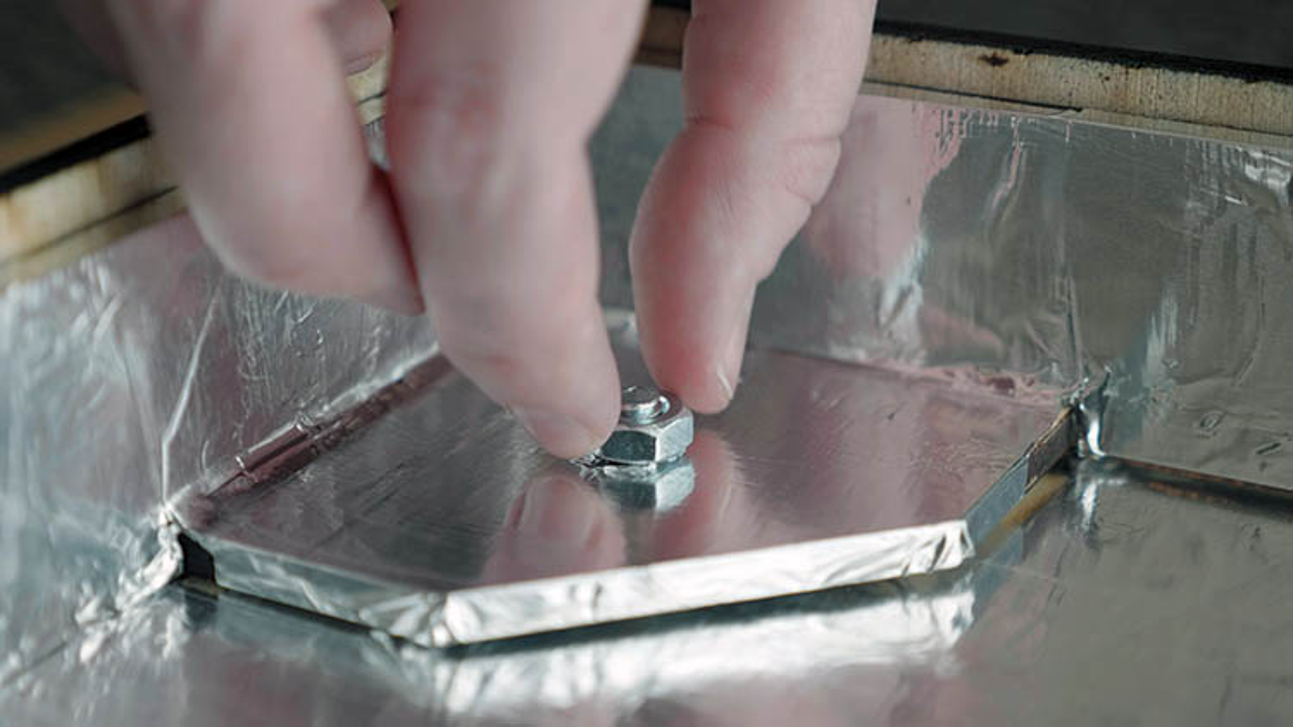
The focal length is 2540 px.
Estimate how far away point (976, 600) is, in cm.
26.5
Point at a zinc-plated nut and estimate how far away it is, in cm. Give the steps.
Pixel: (649, 429)
Opposite edges: (595, 457), (688, 409)
Size in pixels = √((688 − 595)² + (457 − 409)²) = 105 px
True size ≈ 1.2 cm
Distance = focal length × true size ÷ size in pixels = 2540 × 1.2 ÷ 105 = 29.0 cm
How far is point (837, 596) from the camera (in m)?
0.26
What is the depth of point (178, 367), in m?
0.26
